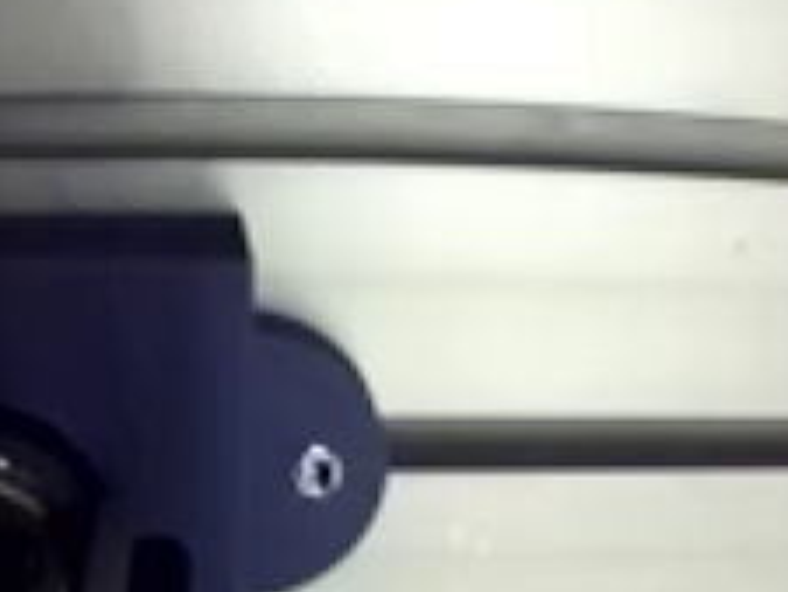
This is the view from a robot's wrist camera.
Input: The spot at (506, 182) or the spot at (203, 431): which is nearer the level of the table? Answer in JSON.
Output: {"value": "spot at (506, 182)"}
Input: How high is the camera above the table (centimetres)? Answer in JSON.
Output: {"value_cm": 19.1}
